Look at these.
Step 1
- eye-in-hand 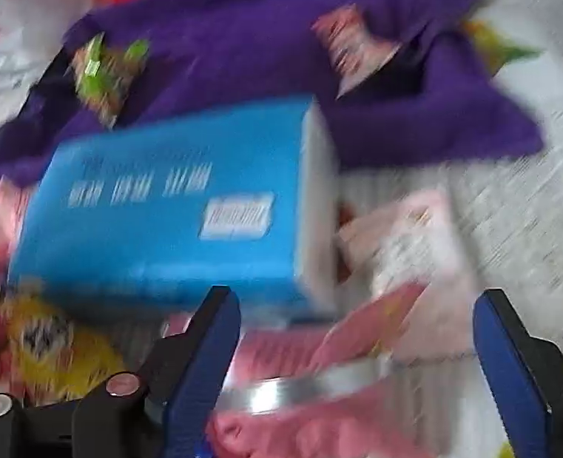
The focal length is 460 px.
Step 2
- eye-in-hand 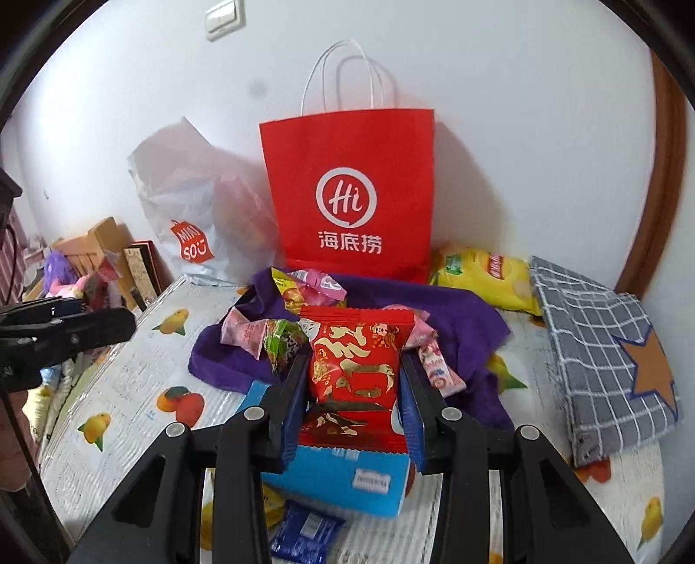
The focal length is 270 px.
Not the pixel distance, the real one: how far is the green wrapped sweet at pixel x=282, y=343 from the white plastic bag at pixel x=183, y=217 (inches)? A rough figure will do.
11 inches
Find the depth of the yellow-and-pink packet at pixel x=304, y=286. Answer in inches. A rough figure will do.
14 inches
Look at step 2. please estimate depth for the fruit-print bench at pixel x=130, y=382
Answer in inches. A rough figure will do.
11 inches
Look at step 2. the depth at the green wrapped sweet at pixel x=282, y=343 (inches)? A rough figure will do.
12 inches
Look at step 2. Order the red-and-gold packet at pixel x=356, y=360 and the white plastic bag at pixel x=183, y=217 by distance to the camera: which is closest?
the red-and-gold packet
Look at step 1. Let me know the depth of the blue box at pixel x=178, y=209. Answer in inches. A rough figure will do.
7 inches
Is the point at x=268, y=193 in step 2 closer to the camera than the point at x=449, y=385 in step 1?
no
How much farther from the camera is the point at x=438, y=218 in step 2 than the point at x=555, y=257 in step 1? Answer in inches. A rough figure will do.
10 inches
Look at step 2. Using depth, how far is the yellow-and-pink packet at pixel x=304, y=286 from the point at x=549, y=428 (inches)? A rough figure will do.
14 inches
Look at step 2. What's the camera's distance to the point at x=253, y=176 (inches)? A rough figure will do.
18 inches
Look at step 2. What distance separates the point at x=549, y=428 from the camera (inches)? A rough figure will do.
8 inches
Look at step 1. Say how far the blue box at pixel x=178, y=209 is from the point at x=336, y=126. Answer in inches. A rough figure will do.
3 inches
